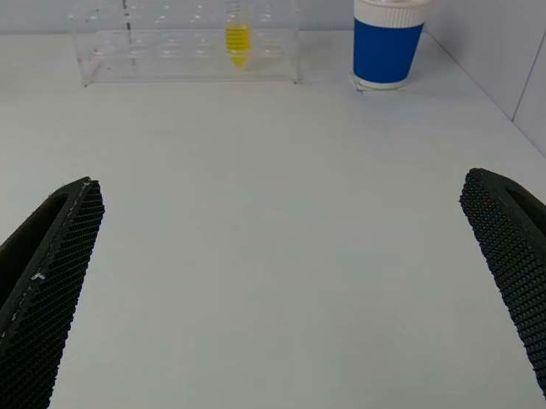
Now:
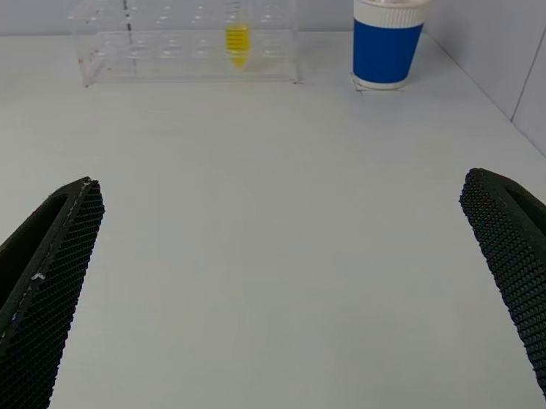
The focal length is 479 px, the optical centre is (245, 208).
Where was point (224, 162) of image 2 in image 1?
[224, 162]
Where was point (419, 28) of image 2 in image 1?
[420, 27]
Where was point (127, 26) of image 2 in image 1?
[127, 25]
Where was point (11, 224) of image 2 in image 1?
[10, 224]
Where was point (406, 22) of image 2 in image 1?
[407, 21]
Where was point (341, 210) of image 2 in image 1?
[342, 210]
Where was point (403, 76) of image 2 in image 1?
[403, 76]
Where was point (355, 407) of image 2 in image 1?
[355, 408]
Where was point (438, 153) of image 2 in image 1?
[438, 153]
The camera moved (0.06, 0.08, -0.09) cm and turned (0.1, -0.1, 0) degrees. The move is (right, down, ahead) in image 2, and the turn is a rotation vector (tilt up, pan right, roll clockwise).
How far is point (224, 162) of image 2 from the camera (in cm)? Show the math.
In image 1: (224, 162)
Lens distortion: small
Corrected for the turn = (224, 162) rotated by (-0.1, 0.1, 0) degrees = (225, 163)
Parallax in x = 225 − 224 = 1 px, too small to triangulate
Depth ≈ 39.5 cm
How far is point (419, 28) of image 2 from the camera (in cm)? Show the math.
In image 1: (420, 27)
Lens distortion: small
Corrected for the turn = (420, 27) rotated by (-0.1, 0.1, 0) degrees = (421, 28)
Parallax in x = 421 − 419 = 2 px, too small to triangulate
Depth ≈ 46.3 cm
